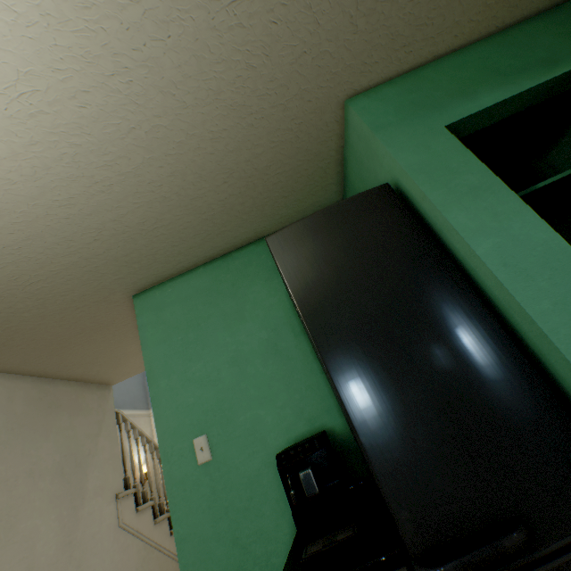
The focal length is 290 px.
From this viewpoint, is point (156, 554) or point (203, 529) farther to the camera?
point (156, 554)

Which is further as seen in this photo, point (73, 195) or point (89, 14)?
point (73, 195)

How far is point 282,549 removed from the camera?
1331 mm

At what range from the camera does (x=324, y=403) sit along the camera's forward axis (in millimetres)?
1550

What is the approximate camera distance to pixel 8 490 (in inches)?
76.4

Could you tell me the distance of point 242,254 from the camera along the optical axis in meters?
2.03

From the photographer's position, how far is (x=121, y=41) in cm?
92

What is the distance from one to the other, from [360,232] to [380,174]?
0.41 metres

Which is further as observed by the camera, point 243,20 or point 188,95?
point 188,95

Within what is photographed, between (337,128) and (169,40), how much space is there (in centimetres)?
87

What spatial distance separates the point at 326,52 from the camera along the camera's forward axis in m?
1.18

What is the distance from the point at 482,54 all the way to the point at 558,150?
3.09 ft

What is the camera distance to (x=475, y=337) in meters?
0.94

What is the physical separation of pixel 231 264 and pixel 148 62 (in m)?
1.20

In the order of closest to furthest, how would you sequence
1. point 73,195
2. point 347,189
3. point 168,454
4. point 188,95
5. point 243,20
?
1. point 243,20
2. point 188,95
3. point 73,195
4. point 168,454
5. point 347,189

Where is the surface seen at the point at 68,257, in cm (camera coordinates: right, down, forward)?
(-118, -15, 155)

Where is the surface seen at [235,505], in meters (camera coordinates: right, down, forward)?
(-0.25, 1.10, 1.43)

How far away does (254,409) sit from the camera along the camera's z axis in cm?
160

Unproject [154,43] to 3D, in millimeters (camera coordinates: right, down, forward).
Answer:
(-435, -807, 951)

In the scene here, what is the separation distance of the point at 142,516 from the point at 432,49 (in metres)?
4.37

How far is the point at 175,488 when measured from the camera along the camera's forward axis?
59.3 inches

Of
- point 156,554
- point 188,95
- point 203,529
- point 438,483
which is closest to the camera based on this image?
point 438,483

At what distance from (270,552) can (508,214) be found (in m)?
1.76
